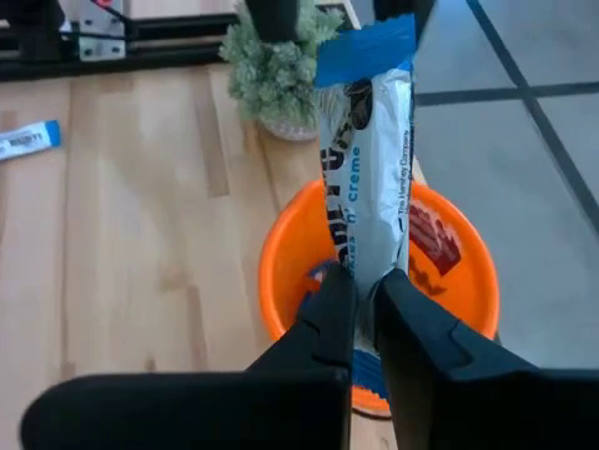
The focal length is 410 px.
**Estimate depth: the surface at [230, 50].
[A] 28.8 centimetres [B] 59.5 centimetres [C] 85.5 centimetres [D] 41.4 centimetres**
D

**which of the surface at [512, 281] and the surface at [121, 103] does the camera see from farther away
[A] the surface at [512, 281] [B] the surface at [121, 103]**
A

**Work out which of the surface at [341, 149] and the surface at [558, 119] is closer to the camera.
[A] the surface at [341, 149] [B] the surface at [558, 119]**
A

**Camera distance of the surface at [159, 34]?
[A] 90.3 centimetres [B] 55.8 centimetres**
B

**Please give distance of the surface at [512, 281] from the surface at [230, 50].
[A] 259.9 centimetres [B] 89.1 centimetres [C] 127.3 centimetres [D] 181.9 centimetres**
C

